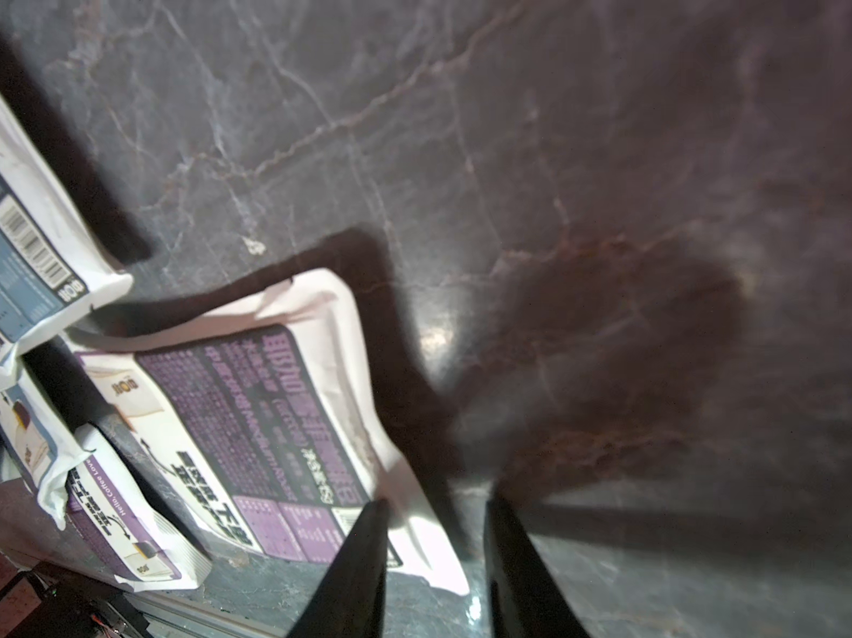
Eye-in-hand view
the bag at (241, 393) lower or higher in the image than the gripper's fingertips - higher
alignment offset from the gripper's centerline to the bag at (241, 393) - left: 48 millimeters, up: 31 millimeters
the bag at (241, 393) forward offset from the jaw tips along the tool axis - 10 millimeters
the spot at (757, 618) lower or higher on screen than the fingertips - lower
